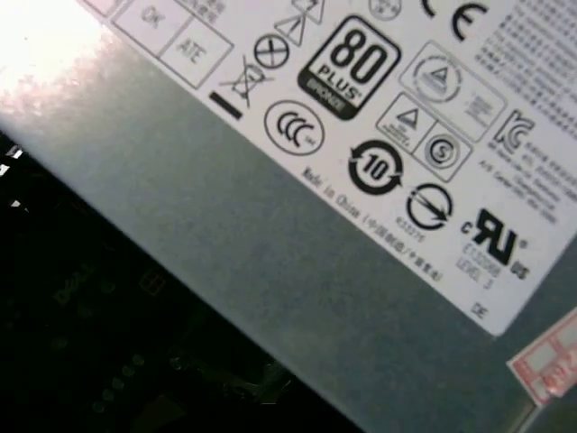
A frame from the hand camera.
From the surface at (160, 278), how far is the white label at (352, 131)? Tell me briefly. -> Looks like 6.4 inches.
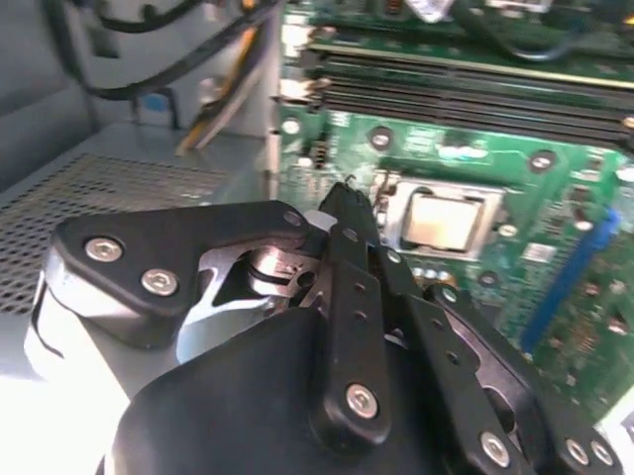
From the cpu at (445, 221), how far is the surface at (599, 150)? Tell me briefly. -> Looks like 2.9 inches.
